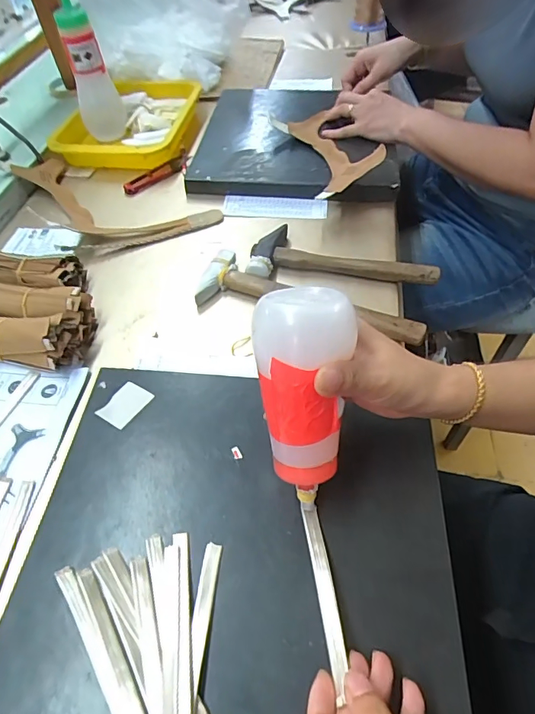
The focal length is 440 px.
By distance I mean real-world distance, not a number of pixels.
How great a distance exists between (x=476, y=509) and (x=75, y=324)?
0.456m

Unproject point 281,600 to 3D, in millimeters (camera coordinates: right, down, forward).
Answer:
(10, 166, 302)

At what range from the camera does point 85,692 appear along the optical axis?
10.76 inches

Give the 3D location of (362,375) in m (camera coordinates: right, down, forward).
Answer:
(0.060, 0.012, 0.279)

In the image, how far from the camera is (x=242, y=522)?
0.332 metres

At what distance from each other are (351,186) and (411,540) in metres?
0.440

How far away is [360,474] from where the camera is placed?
350mm

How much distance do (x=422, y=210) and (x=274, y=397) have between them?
60.5 centimetres

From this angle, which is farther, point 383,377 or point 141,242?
point 141,242

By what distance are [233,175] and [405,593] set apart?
537 millimetres

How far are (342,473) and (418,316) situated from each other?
0.426 m

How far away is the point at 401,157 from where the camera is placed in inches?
31.91

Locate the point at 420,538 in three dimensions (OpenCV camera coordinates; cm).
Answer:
(11.1, 13.2, 32.3)

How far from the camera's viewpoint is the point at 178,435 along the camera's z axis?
14.97 inches

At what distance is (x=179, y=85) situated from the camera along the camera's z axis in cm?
78.4

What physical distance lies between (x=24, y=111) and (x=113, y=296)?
0.565 meters

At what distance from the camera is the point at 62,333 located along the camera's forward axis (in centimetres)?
42.6

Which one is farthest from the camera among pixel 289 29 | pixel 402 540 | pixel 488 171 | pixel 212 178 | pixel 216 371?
pixel 289 29

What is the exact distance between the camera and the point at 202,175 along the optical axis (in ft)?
2.036

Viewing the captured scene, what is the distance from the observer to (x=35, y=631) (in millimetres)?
293

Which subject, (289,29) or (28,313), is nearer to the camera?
(28,313)

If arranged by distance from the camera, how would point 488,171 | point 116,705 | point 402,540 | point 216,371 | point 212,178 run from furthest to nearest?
point 212,178 → point 488,171 → point 216,371 → point 402,540 → point 116,705

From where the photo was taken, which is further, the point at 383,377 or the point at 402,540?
the point at 402,540
